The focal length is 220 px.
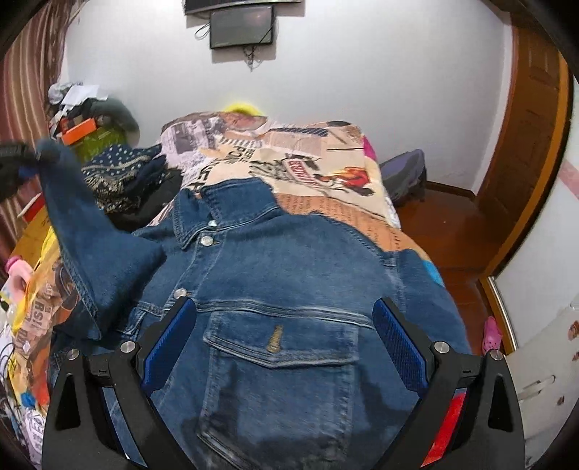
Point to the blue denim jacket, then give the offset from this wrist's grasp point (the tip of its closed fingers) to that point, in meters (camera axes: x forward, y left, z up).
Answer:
[275, 289], offset (0.092, 0.008, -0.014)

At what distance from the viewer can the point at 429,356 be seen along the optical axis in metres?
0.061

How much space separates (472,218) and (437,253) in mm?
788

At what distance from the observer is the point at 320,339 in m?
0.169

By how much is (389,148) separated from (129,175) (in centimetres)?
162.5

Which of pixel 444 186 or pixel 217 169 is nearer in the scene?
pixel 217 169

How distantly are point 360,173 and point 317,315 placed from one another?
1.681ft

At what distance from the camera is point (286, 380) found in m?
0.148

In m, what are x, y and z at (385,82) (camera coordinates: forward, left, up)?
(1.084, -0.675, 1.030)

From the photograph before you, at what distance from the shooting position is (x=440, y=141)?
4.272 ft

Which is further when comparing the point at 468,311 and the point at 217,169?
the point at 468,311

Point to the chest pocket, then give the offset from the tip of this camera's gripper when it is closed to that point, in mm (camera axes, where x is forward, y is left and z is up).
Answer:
(282, 347), offset (33, 1, -49)

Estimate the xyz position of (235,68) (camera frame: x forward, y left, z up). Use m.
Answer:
(1.097, 0.304, 1.092)

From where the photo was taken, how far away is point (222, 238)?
0.314 metres

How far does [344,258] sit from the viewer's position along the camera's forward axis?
265mm

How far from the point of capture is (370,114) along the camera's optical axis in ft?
4.162

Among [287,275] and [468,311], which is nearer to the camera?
[287,275]

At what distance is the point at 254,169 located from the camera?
45.1 cm

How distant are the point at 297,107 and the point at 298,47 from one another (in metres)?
0.428

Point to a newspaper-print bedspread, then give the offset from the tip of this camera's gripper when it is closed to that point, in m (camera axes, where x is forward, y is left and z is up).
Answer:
[326,174], offset (0.445, -0.115, 0.211)
